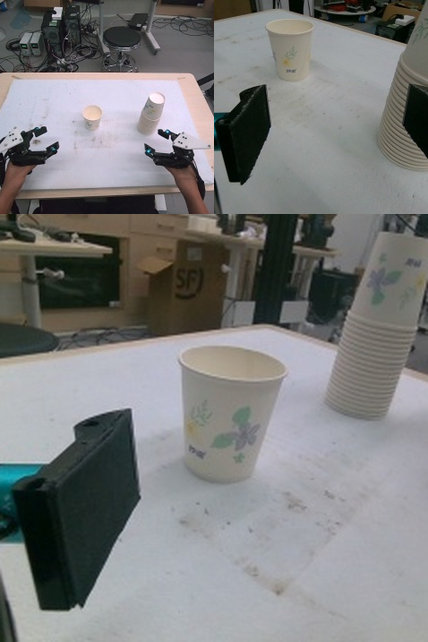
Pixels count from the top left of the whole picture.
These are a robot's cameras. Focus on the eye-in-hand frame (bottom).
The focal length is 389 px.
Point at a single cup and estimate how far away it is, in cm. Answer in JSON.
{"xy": [230, 427], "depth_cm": 24.8}
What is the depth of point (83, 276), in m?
2.46
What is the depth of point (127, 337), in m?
2.58
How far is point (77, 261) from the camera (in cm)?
239.1
